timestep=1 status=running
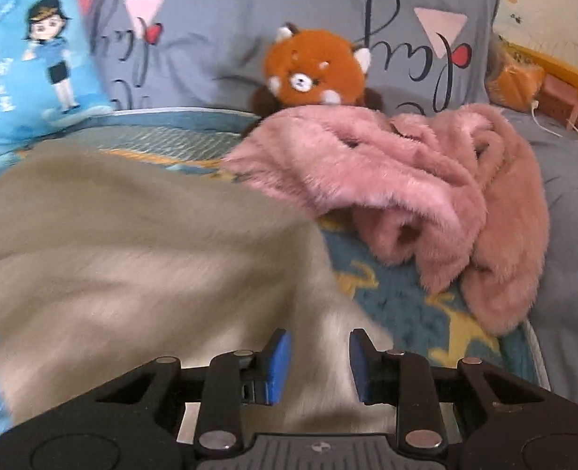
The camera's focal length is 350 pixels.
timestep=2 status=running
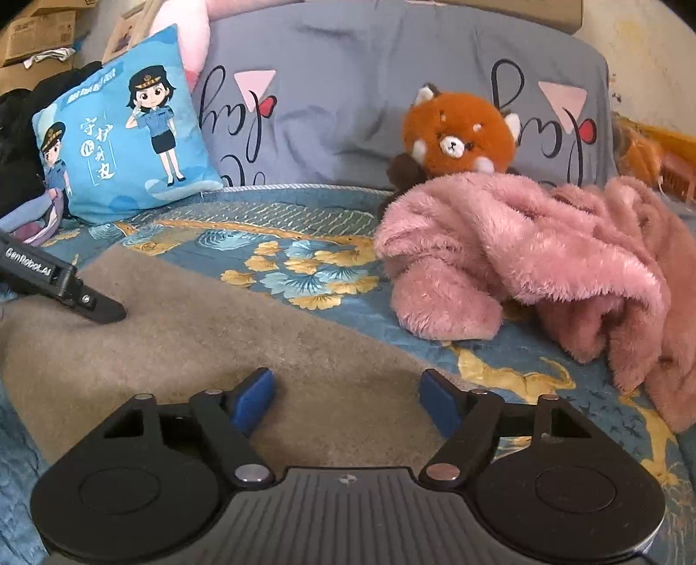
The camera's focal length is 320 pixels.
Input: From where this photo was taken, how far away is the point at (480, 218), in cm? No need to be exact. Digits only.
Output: 23
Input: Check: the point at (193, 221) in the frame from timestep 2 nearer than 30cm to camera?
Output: no
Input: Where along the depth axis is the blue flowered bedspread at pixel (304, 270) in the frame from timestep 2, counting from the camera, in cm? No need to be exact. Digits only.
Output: 33
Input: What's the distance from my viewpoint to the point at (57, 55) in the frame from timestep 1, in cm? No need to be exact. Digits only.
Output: 53
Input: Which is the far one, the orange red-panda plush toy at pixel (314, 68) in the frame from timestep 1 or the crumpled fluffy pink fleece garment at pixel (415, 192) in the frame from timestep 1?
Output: orange red-panda plush toy
